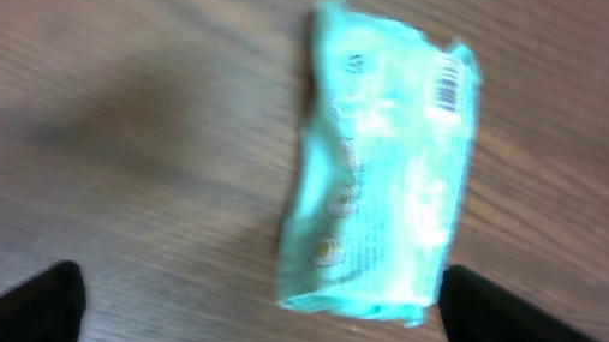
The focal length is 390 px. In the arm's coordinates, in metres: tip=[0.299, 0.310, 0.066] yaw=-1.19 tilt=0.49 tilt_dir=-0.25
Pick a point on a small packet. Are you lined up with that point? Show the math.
Small packet: at (369, 226)
Where the gripper would land: (214, 217)
Offset right in the image ≈ 0.058 m
Offset up in the image ≈ -0.001 m
Image right, in the arm's axes = (cos(yaw), sin(yaw)) = (cos(-1.19), sin(-1.19)) = (0.372, -0.928)
Image up, in the arm's axes = (-sin(yaw), cos(yaw)) = (0.928, 0.372)
Move = offset right * image right + offset up * image up = 0.058 * (0.372, -0.928) + (-0.001) * (0.928, 0.372) = (0.021, -0.054) m
Target = tip + move = (0.299, 0.310) + (0.021, -0.054) = (0.320, 0.256) m
Distance to move = sqrt(0.021^2 + (-0.054)^2) = 0.058 m
Lined up (within 0.02 m)? 0.058 >= 0.02, so no
